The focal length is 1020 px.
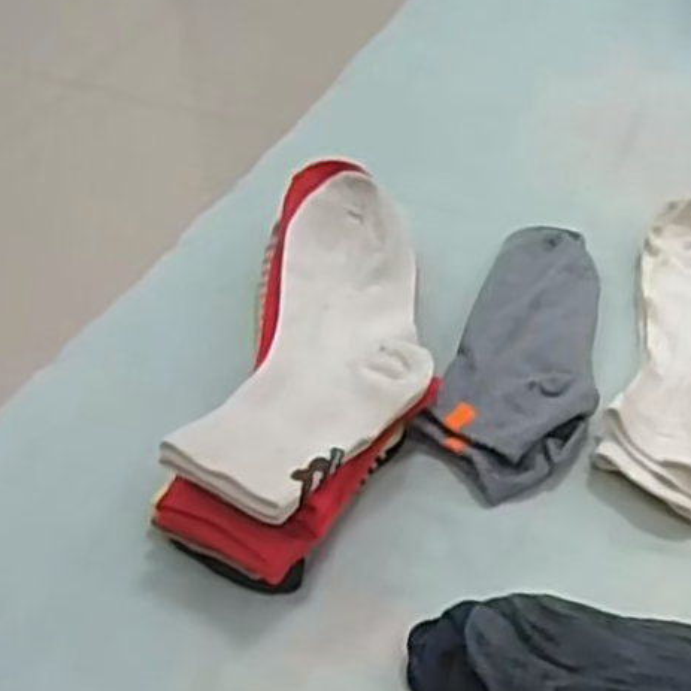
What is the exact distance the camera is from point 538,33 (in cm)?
94.0

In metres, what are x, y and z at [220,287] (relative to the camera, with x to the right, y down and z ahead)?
(-0.076, -0.033, 0.654)

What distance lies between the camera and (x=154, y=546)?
1.728 ft

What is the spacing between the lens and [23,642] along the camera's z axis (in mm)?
484

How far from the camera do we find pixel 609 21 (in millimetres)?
950

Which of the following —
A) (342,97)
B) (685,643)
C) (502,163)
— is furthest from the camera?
(342,97)

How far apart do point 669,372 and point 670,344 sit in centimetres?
3.0

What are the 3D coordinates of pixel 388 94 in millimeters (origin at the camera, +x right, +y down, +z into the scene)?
(38, -199, 880)

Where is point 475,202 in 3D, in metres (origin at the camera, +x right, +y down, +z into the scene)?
(0.094, -0.099, 0.747)

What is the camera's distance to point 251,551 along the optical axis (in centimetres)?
48.6

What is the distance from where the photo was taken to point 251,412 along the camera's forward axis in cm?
51.4

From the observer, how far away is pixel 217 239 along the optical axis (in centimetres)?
67.8

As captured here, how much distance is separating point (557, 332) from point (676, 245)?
0.122 metres

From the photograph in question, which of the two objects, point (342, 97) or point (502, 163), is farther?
point (342, 97)

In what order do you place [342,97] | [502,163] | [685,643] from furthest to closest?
[342,97] > [502,163] > [685,643]

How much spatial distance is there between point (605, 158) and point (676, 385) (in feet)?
0.866

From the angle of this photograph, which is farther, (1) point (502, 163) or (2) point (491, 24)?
(2) point (491, 24)

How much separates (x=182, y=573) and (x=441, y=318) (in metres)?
0.234

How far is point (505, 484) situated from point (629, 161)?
347mm

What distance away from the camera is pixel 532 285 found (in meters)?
0.643

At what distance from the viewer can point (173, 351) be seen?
2.073 feet

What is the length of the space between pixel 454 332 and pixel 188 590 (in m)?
0.235
